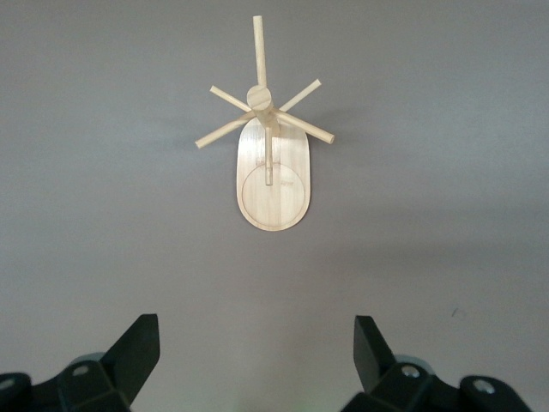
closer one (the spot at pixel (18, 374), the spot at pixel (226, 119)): The spot at pixel (18, 374)
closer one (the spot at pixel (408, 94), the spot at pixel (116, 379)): The spot at pixel (116, 379)
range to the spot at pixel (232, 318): 0.669 m
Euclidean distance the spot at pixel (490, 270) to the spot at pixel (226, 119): 0.581 m
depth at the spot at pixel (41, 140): 0.639 m
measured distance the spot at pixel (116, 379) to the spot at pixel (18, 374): 0.028 m
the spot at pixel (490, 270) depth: 0.636 m
